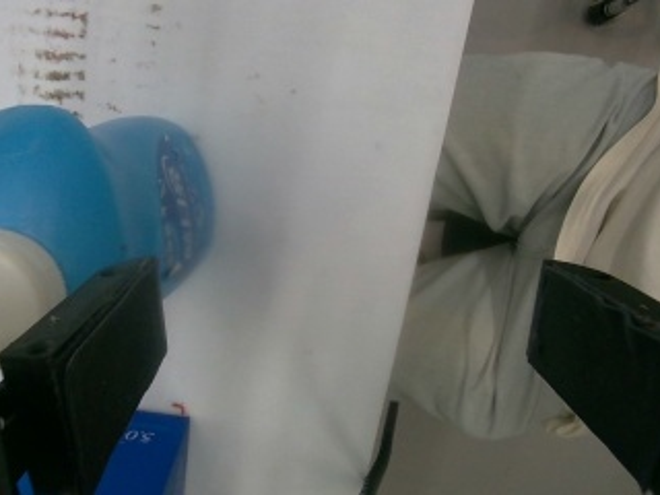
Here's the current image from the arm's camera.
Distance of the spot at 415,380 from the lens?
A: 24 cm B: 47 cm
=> B
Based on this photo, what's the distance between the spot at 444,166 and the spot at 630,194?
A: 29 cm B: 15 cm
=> B
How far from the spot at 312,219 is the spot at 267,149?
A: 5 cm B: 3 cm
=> A
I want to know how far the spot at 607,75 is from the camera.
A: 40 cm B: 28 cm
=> A
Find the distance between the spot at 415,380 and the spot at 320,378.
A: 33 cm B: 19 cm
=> B
